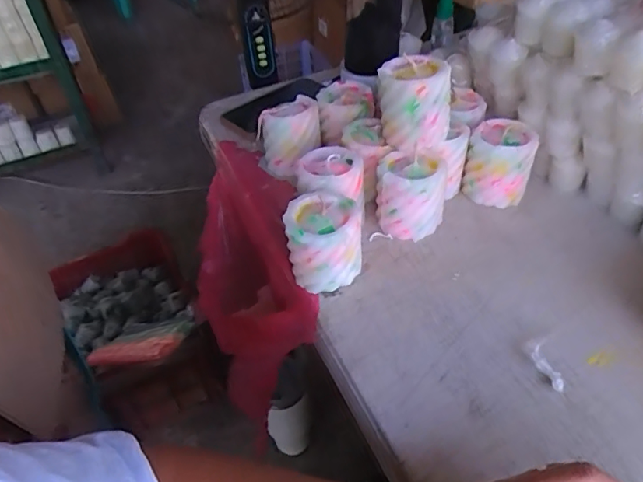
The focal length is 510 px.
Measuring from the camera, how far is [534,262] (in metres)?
0.491

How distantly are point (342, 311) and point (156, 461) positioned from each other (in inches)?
7.89

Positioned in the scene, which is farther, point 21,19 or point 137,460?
point 21,19

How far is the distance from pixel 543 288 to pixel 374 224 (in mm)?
179

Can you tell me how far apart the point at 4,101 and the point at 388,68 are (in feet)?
6.343

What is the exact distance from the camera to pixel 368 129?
1.853 ft

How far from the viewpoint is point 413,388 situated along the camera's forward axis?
1.322 feet

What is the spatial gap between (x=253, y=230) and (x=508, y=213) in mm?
280

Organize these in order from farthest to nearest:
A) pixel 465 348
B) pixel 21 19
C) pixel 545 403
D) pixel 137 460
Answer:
pixel 21 19
pixel 465 348
pixel 545 403
pixel 137 460

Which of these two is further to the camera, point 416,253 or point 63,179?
point 63,179

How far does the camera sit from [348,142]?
21.70 inches

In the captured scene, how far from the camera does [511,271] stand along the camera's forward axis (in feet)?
1.585

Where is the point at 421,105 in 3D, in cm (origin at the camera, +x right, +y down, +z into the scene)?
(9.6, -13.0, 48.7)

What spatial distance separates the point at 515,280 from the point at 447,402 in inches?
5.77

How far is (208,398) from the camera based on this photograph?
1206mm

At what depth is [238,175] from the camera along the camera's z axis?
2.179 feet

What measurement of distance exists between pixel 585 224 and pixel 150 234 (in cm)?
103.1

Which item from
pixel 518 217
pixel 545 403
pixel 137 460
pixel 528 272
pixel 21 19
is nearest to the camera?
pixel 137 460

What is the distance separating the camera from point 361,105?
59.7 centimetres

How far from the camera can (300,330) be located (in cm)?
49.0

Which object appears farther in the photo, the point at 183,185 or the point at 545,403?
the point at 183,185

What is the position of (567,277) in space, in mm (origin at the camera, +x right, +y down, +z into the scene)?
(229, 34, 475)

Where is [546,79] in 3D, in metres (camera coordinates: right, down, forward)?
(0.227, -0.163, 0.514)
